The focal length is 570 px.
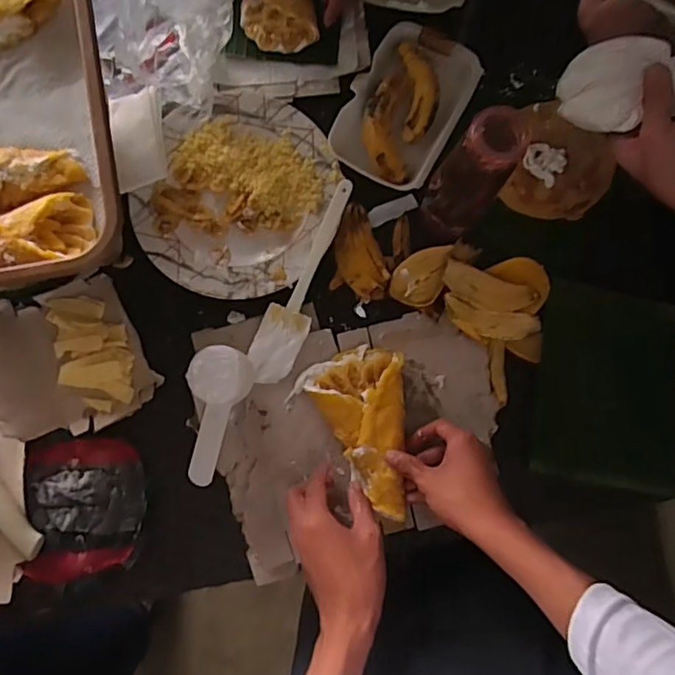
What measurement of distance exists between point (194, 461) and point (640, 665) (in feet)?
1.382

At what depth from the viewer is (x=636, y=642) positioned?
0.363 metres

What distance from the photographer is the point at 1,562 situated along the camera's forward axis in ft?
1.897

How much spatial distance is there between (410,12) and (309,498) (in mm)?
536

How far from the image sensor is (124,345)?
601 millimetres

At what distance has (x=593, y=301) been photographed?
609mm

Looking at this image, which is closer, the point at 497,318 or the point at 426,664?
the point at 426,664

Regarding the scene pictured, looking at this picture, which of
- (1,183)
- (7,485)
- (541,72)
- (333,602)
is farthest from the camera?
(541,72)

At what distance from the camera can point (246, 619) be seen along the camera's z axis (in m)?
1.289

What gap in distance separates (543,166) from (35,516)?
25.82 inches

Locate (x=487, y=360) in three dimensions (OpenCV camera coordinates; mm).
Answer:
(162, 25, 614)

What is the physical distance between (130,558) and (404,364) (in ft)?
1.135

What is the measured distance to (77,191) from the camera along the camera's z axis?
53.6 centimetres

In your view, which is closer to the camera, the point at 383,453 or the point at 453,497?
the point at 453,497

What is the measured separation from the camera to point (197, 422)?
0.597 metres

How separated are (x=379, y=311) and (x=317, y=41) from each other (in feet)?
1.050

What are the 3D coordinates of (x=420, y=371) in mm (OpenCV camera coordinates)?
(90, 37, 619)

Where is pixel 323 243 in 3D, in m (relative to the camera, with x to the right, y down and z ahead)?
(-0.015, -0.100, 0.603)

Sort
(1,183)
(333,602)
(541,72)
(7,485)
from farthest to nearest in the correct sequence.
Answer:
(541,72) > (7,485) > (1,183) > (333,602)

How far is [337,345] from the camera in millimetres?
610

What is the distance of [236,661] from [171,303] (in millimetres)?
1018

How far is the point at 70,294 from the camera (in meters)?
0.606

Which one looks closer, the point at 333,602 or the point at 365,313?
the point at 333,602
